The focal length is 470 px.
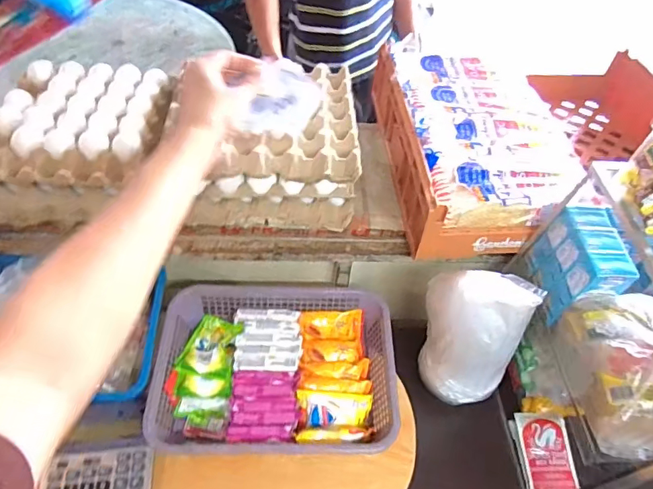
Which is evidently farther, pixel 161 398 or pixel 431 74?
pixel 431 74

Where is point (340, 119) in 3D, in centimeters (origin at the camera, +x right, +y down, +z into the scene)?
(2.3, -20.3, 76.6)

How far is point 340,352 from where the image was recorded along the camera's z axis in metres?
0.77

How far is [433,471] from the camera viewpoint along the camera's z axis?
807 millimetres

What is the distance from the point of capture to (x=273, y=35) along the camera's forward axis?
107.7cm

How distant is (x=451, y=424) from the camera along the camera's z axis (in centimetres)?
82.1

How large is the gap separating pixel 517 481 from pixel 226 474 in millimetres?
445

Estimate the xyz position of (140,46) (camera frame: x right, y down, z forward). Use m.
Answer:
(-0.575, -0.610, 1.460)

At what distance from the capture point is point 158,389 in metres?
0.68

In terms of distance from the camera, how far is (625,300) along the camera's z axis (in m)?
0.60

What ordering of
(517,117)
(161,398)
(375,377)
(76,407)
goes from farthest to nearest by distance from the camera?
(517,117) → (375,377) → (161,398) → (76,407)

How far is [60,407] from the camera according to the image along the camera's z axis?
29.6 centimetres

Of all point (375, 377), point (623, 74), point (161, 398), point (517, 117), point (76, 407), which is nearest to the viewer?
point (76, 407)

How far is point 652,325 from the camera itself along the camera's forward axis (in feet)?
1.82

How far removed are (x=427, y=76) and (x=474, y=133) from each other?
179 millimetres

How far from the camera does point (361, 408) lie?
705 millimetres

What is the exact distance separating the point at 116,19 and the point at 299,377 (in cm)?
144.0

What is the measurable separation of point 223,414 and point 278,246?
10.85 inches

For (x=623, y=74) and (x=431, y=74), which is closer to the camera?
(x=431, y=74)

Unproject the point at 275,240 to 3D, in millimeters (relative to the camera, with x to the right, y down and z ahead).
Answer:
(-85, -7, 793)

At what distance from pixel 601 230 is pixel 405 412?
1.261 feet

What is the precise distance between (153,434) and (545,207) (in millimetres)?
639

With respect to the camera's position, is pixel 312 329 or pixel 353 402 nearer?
pixel 353 402
